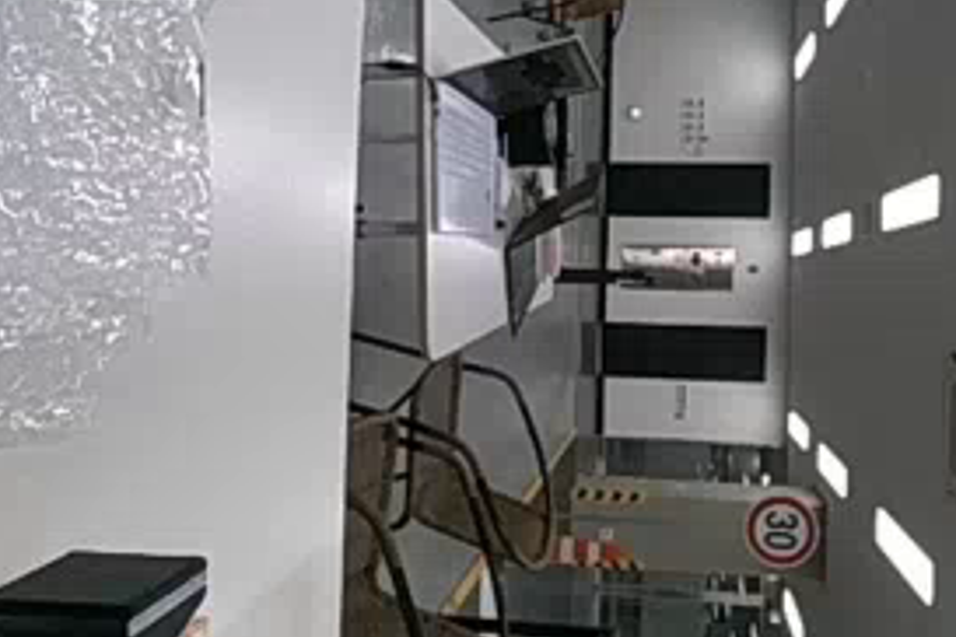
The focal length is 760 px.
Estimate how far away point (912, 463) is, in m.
4.650
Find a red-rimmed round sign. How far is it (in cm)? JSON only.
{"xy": [782, 526], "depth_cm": 462.8}
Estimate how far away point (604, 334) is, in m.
7.845
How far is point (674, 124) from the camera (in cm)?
768.5
